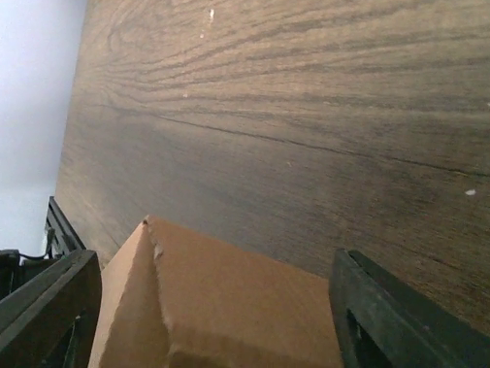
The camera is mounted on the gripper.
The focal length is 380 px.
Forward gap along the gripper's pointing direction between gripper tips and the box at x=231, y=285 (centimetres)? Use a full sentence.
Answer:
In the pointing direction, the distance still to close between the jaws and the box at x=231, y=285 is 0.6 cm.
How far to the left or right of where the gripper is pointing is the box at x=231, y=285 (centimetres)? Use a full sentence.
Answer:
The side-to-side move that centers the gripper on the box at x=231, y=285 is 0.4 cm to the right.
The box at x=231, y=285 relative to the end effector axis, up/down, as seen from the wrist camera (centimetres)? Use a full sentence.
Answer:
In the tool frame, the up-or-down offset from the tool line to the box at x=231, y=285 is 1.2 cm down.
